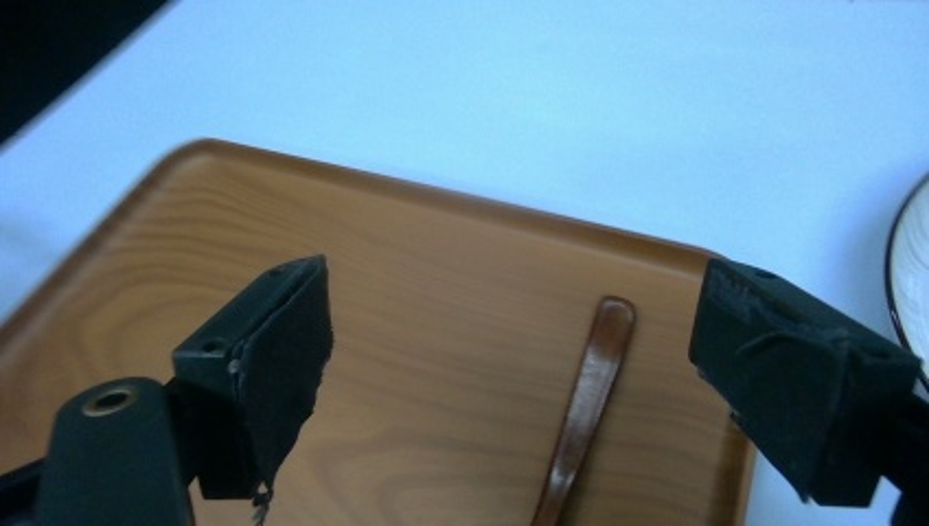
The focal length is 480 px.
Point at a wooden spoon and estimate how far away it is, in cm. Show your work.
Location: (583, 410)
Edge pixels: (565, 408), (601, 418)
Size in pixels = √((601 - 565)² + (418 - 408)²) = 37 px
True size ≈ 1.4 cm
Distance = focal length · true size / size in pixels = 480 · 1.4 / 37 = 18.2 cm
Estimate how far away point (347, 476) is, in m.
0.196
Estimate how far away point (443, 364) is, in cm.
21.3
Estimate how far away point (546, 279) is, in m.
0.225
